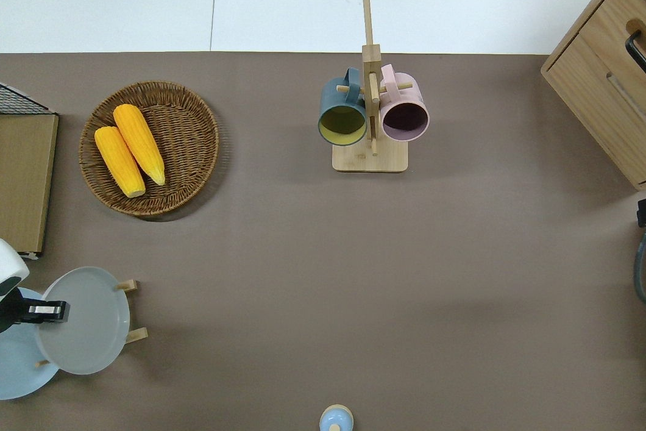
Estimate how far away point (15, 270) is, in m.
0.524
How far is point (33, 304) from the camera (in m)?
0.599
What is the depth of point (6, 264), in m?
0.524
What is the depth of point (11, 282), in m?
0.526
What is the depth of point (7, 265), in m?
0.524
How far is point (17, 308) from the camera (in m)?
0.574
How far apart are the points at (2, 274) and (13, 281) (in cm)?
1.5
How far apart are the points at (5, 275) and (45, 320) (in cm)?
16.9
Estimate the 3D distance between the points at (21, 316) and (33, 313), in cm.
1.4
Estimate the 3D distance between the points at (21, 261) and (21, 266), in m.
0.010
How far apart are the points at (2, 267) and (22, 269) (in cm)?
1.9
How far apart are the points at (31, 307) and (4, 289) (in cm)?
9.0
